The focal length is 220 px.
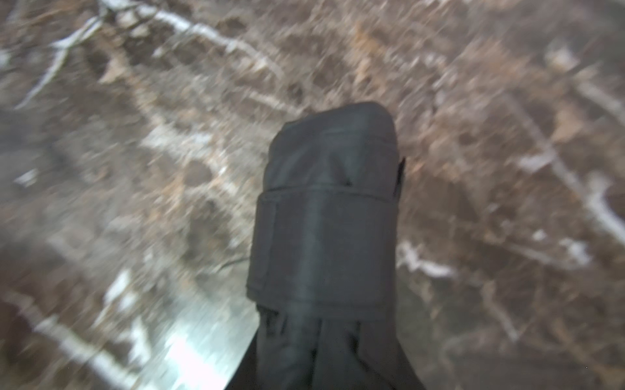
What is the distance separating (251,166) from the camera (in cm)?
11.8

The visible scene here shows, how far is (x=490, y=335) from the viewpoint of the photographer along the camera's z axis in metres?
0.099

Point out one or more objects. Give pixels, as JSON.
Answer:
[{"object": "black umbrella", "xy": [324, 209]}]

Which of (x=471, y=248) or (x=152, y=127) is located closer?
(x=471, y=248)

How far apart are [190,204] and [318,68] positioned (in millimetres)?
99

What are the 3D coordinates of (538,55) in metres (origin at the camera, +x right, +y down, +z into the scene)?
(0.122, -0.070, 0.116)

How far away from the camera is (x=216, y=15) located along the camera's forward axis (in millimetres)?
133

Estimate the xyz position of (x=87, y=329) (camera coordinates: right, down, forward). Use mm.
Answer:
(-114, 64, 111)

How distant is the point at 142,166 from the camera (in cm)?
12.2

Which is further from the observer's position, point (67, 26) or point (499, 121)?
point (67, 26)

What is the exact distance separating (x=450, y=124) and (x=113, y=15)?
8.37 inches

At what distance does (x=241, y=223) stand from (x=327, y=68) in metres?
0.093

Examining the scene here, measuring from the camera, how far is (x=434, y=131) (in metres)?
0.114

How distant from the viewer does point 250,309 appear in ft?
0.351

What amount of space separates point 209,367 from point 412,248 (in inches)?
4.38

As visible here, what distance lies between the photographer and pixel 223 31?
13.1cm

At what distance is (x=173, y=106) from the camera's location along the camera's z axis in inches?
4.98
